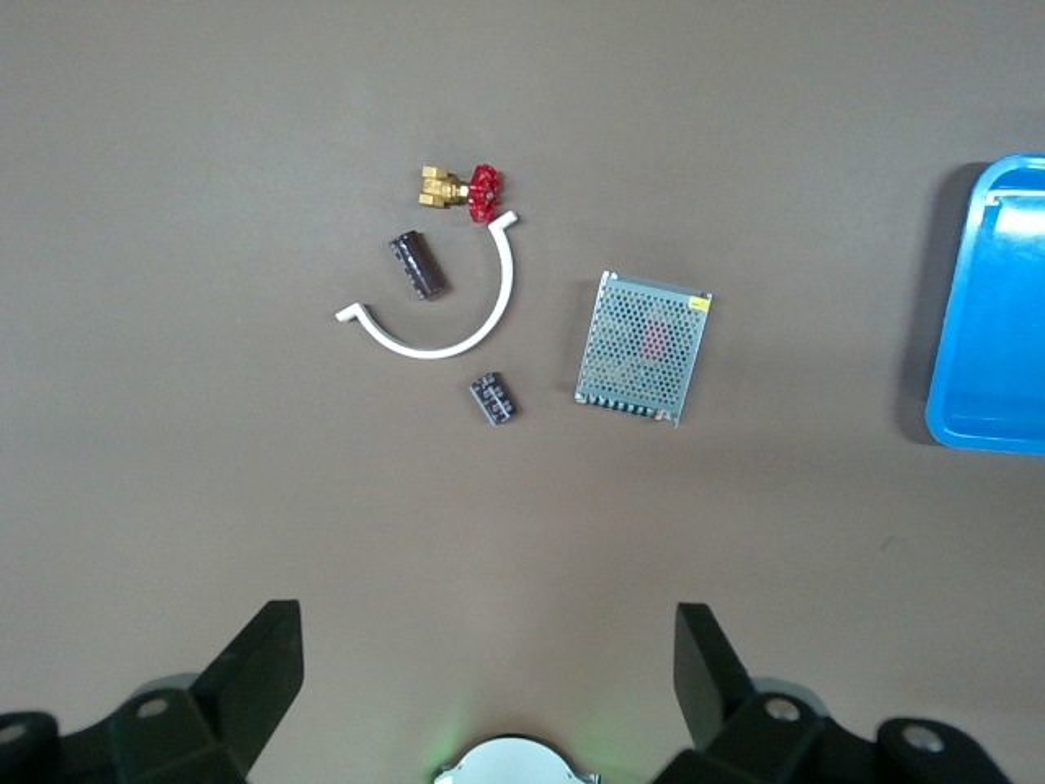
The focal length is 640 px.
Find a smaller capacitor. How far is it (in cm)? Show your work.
Pixel: (493, 399)
Edges: (482, 377), (506, 422)
Size in the image = sqrt((506 - 482)^2 + (422 - 377)^2) = 51 px
True size ≈ 5.0 cm
Distance = focal length * true size / size in the image = 640 * 5.0 / 51 = 62.7 cm
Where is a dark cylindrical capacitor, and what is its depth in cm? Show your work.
Pixel: (418, 267)
Edges: (402, 234), (436, 297)
Size in the image = sqrt((436 - 402)^2 + (297 - 234)^2) = 72 px
True size ≈ 6.6 cm
Distance = focal length * true size / size in the image = 640 * 6.6 / 72 = 58.7 cm
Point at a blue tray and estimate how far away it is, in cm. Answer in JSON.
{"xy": [980, 325], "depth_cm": 59.5}
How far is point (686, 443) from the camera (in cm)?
64.0
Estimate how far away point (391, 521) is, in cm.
67.8
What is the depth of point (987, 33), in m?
0.547
